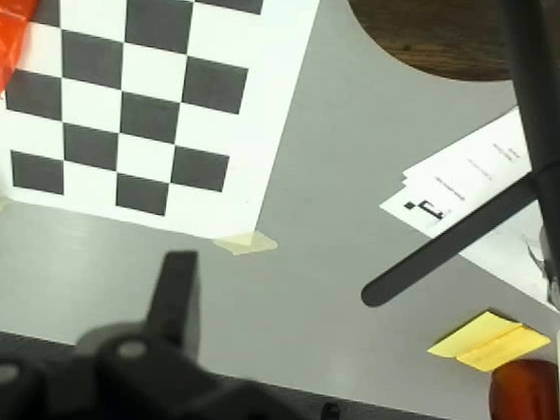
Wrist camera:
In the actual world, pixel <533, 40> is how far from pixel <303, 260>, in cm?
Approx. 33.5 cm.
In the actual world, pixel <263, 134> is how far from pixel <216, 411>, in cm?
Approx. 41.9 cm.
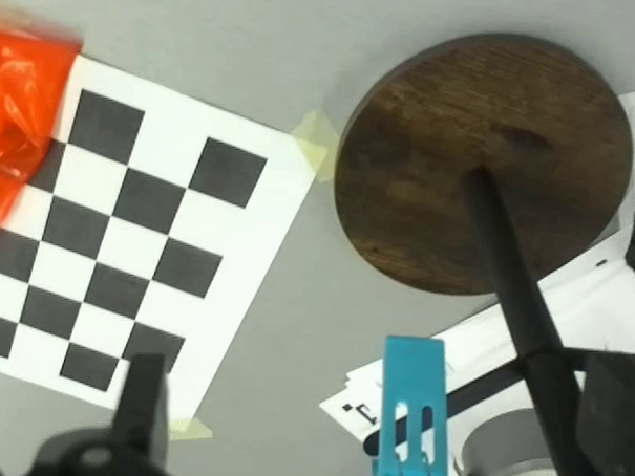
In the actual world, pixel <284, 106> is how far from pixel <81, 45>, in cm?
Approx. 12.5 cm.
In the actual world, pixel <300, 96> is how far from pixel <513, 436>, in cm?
Approx. 29.6 cm.
